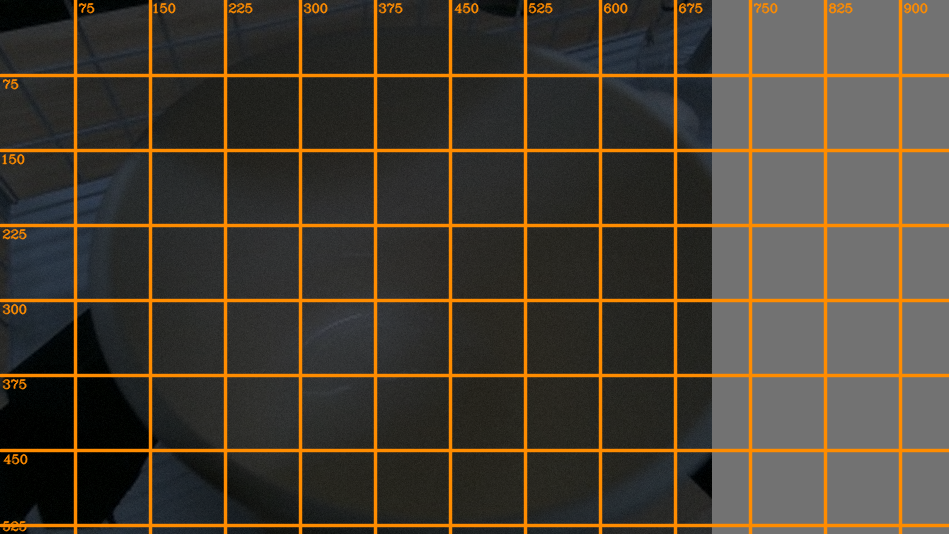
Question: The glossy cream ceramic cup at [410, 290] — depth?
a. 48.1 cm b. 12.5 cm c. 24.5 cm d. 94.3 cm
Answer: b

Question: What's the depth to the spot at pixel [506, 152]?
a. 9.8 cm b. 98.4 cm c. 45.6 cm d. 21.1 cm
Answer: a

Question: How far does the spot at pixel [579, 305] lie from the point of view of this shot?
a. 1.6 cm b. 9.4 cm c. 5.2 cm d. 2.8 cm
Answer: b

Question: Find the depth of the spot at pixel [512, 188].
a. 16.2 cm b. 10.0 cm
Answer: b

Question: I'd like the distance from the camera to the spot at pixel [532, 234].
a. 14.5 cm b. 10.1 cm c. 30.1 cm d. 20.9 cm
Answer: b

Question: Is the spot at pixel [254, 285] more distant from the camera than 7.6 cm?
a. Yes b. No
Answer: a

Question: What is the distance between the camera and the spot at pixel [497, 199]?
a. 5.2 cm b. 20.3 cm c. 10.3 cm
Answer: c

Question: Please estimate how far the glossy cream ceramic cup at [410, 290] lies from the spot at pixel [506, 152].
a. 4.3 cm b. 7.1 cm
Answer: a

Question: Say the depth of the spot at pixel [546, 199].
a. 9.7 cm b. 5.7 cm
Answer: a

